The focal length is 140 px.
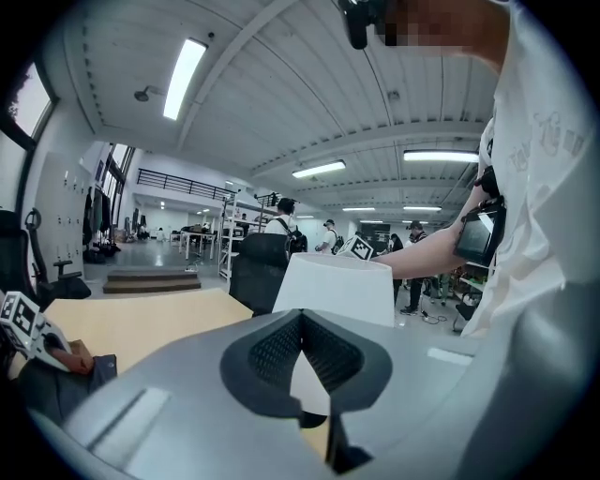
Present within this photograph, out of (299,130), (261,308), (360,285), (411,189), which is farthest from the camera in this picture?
(411,189)

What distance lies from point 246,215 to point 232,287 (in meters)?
2.53

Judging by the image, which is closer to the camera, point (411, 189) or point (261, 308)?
point (261, 308)

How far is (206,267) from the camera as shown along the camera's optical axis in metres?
3.12

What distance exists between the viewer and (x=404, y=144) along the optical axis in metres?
1.78

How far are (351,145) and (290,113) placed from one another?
1.04 meters

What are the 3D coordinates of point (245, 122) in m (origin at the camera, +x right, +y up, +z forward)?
(-0.859, 1.837, 1.776)

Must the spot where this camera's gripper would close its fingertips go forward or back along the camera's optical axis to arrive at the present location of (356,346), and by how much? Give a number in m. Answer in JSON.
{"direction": "back", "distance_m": 0.051}

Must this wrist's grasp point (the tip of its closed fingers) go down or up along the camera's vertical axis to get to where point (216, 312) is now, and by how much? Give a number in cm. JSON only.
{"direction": "down", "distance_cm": 28.9}

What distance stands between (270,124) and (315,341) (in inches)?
102.59

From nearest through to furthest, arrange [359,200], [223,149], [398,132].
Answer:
[398,132] → [223,149] → [359,200]

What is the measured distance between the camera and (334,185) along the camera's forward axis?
3922 millimetres

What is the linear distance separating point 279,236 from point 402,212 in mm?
4688

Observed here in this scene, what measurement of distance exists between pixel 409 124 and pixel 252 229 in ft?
11.72

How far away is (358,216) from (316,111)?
136.98 inches

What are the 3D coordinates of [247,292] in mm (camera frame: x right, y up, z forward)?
(-290, -302, 740)

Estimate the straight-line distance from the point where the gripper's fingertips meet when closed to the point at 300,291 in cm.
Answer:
5.3

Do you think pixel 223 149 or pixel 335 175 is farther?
pixel 335 175

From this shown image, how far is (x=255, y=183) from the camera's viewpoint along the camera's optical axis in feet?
11.75

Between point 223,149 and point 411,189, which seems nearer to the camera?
point 223,149

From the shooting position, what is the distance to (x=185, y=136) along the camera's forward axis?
1.72 meters

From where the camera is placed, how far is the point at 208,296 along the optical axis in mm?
689

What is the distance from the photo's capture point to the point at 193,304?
1.885 feet

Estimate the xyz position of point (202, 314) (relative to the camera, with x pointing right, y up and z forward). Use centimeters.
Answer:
(-43.1, -33.7, 51.7)

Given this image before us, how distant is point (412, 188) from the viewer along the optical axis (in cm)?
308.3

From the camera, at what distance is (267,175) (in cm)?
365.3

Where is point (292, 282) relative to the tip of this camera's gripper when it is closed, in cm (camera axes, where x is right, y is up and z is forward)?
(-1.8, -0.1, 6.2)
